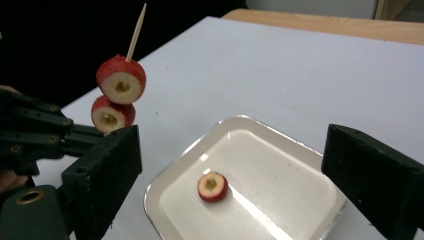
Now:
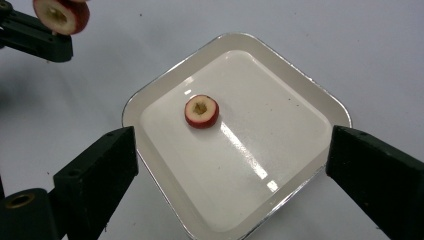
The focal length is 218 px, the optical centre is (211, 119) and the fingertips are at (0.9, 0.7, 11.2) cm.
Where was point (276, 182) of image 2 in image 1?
out of view
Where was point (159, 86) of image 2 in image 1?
[174, 169]
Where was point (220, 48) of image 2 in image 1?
[222, 130]
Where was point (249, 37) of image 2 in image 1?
[244, 118]
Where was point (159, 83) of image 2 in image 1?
[174, 167]
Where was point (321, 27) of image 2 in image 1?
[303, 100]
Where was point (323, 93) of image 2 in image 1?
[316, 155]
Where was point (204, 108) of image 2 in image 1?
[214, 183]
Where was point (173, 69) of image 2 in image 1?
[186, 153]
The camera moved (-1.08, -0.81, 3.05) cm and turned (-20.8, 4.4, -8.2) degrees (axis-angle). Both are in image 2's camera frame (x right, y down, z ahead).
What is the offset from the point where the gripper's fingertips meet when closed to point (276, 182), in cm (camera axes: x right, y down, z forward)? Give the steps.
Match in image 1: out of view, so can't triangulate
Depth by eye ≈ 16.5 cm
Right of the camera = (x − centre x) × depth / focal length = (276 − 211) × 16.5 / 218 = 4.9 cm
Down from the camera = (y − centre y) × depth / focal length = (182 − 119) × 16.5 / 218 = 4.8 cm
Offset = (right, down, depth) − fingertips = (4.9, 4.8, 16.5) − (0.9, 0.7, 11.2) = (4.0, 4.1, 5.3) cm
Is that point where the fingertips would close? no
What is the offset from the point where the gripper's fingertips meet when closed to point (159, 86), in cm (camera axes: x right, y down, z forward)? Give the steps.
Match in image 1: (174, 169)
Lens distortion: small
With the camera's turn undone = (174, 169) rotated by (20.8, -4.4, 8.2) degrees = (156, 82)
Parallax in y = 82 − 86 = -4 px, too small to triangulate
Depth by eye ≈ 21.0 cm
Right of the camera = (x − centre x) × depth / focal length = (159 − 211) × 21.0 / 218 = -5.0 cm
Down from the camera = (y − centre y) × depth / focal length = (86 − 119) × 21.0 / 218 = -3.2 cm
Offset = (right, down, depth) − fingertips = (-5.0, -3.2, 21.0) − (0.9, 0.7, 11.2) = (-5.9, -3.9, 9.8) cm
Is that point where the fingertips would close? no
